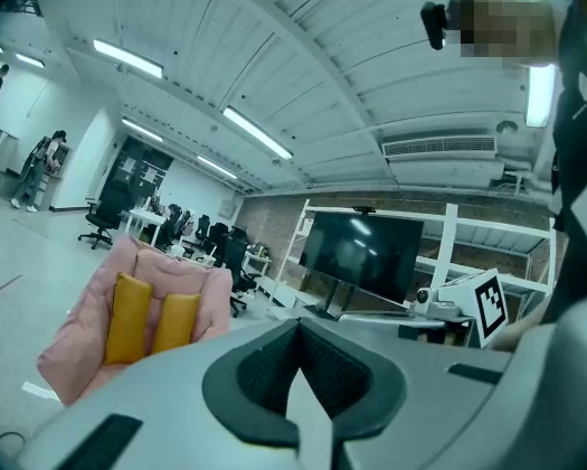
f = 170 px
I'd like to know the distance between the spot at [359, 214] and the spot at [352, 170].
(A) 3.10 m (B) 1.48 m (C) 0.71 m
B
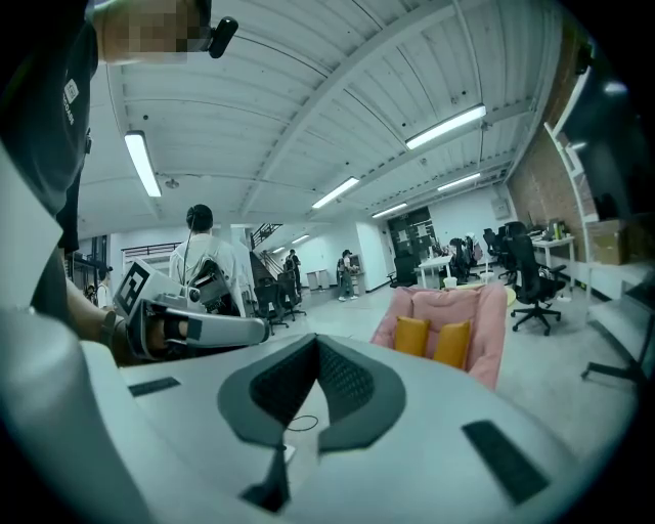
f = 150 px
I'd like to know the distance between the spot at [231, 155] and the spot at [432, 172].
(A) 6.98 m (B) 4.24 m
B
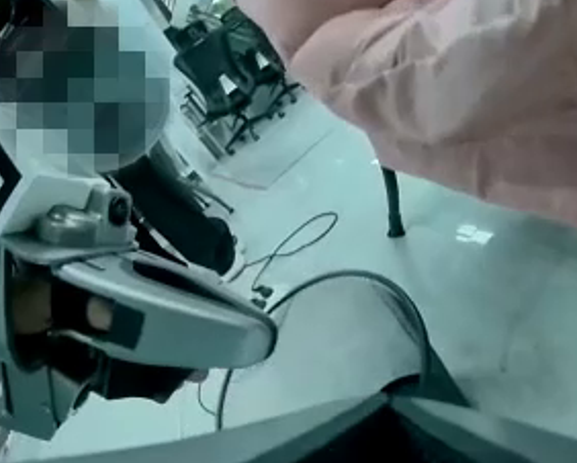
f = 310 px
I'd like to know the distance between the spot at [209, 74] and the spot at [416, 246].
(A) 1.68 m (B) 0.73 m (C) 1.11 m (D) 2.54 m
D
